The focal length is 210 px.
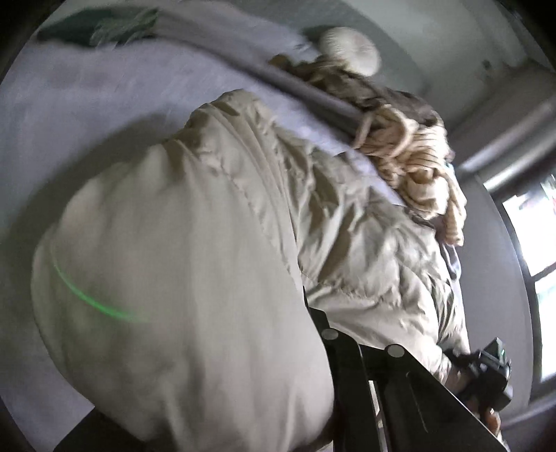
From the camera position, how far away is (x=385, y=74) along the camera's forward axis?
0.961 metres

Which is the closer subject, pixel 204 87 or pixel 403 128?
pixel 204 87

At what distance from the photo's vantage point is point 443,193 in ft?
1.652

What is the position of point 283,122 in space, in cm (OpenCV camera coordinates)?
(0.9, -19.8, 33.7)

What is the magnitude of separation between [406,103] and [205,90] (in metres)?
0.481

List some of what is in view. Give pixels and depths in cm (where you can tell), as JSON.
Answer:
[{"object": "pale lilac bed", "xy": [87, 104]}, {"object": "beige puffer coat", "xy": [195, 264]}, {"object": "cream striped knit", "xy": [413, 163], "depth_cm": 46.3}]

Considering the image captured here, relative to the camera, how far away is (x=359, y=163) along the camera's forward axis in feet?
1.495

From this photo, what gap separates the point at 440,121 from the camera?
1.487ft

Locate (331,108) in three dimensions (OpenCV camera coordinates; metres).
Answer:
(0.124, -0.300, 0.430)

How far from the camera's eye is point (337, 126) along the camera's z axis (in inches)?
18.73

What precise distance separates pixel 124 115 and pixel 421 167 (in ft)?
2.048

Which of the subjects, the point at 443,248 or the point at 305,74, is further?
the point at 443,248

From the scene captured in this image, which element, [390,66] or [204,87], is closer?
[204,87]

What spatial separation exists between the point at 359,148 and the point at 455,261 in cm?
51.8

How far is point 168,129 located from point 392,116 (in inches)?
17.63

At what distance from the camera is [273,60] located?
1.438 feet

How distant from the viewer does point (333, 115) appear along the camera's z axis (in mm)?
452

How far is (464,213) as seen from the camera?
54.3 centimetres
